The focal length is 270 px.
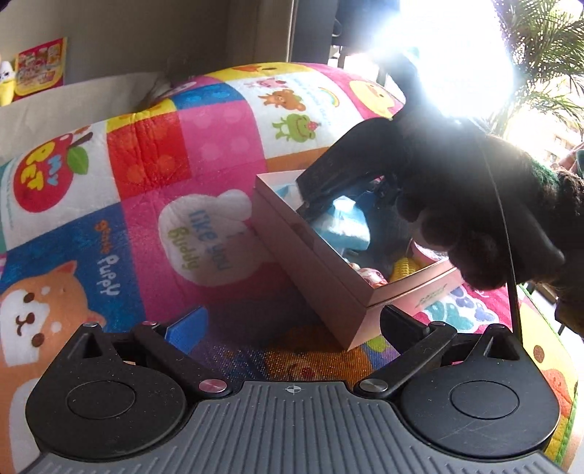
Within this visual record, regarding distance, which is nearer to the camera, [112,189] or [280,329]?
[280,329]

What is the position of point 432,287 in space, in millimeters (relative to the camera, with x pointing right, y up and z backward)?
(124, -43, -217)

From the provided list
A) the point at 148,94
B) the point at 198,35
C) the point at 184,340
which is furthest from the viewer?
the point at 198,35

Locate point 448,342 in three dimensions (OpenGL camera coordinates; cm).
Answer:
(5.4, -3.6, -7.9)

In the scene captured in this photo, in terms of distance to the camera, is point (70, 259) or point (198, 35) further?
point (198, 35)

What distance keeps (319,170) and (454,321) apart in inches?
8.15

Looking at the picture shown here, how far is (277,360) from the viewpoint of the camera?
19.1 centimetres

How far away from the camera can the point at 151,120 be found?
11.56 inches

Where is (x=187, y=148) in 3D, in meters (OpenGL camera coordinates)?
(-0.134, 0.115, -0.313)

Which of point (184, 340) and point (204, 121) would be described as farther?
point (204, 121)

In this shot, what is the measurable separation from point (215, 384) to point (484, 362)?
7.7cm

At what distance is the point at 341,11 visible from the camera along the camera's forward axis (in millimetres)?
1082

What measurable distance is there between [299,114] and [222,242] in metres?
0.226

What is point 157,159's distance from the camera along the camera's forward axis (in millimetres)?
300

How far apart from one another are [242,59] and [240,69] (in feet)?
0.912

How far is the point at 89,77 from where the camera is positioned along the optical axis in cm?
68.3

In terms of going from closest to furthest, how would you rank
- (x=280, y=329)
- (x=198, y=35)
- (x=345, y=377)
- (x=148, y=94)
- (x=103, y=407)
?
(x=103, y=407), (x=345, y=377), (x=280, y=329), (x=148, y=94), (x=198, y=35)

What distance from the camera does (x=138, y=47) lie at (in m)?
0.727

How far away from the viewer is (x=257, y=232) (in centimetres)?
32.5

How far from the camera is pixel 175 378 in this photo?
2.56 inches

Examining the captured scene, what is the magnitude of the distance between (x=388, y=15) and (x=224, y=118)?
5.493ft

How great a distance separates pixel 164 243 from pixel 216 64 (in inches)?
33.85

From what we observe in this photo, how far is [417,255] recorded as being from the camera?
0.775ft
